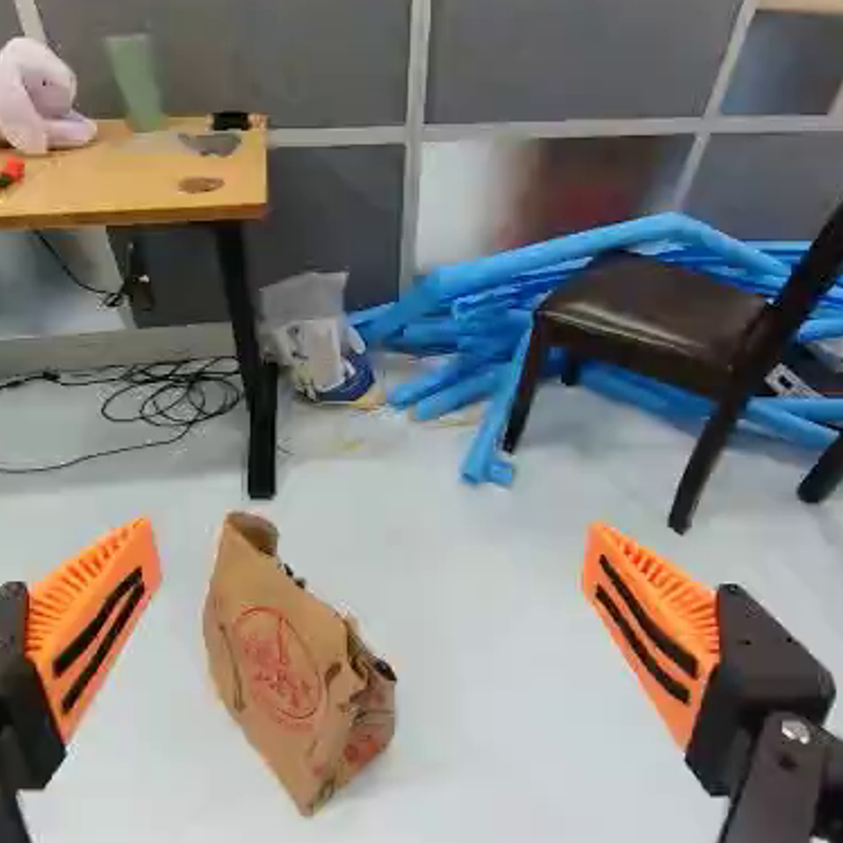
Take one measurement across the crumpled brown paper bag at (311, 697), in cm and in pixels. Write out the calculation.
Real size ≈ 38.5 cm
Edges: (212, 573), (366, 765)
Size in pixels = √((366 − 212)² + (765 − 573)²) = 246 px
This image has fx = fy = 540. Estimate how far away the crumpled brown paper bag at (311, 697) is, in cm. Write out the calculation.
Depth = focal length × real size / size in pixels = 540 × 38.5 / 246 = 84.5 cm
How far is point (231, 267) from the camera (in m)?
1.072
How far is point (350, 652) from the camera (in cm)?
70.8
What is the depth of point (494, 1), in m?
1.226
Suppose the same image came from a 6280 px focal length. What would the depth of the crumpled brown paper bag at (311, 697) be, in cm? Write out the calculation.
Depth = focal length × real size / size in pixels = 6280 × 38.5 / 246 = 982.8 cm
